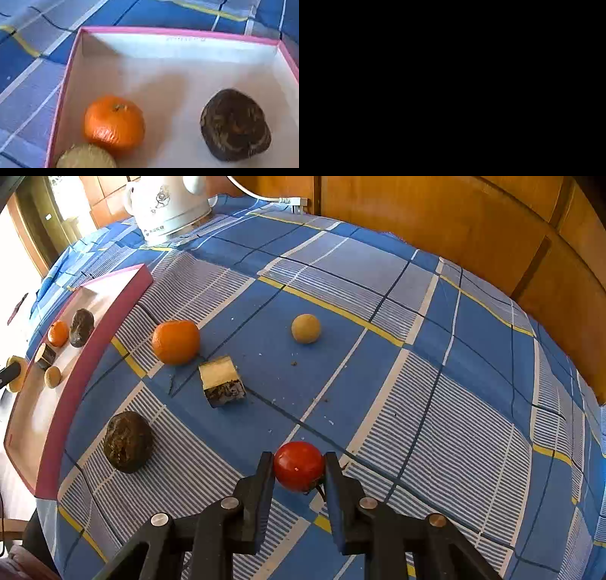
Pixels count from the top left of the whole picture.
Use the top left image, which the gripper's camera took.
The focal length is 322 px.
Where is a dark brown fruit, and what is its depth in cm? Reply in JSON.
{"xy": [235, 125], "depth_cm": 20.6}
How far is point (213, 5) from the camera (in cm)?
36.4
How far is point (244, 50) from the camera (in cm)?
28.2
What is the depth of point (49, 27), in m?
0.313
